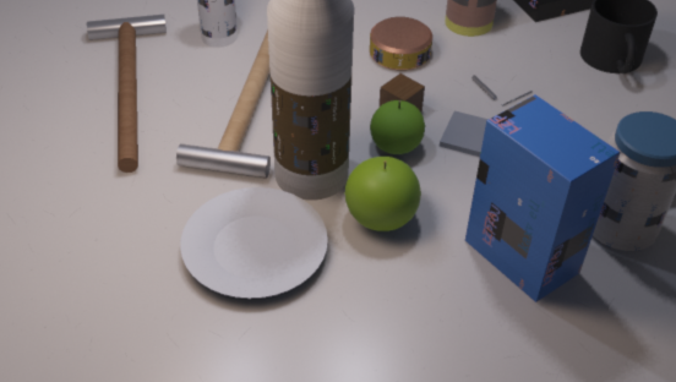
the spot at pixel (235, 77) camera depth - 116.2 cm
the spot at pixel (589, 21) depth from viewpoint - 116.6 cm
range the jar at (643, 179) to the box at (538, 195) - 12.6 cm
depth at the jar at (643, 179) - 87.5 cm
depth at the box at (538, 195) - 82.4 cm
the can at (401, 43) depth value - 116.2 cm
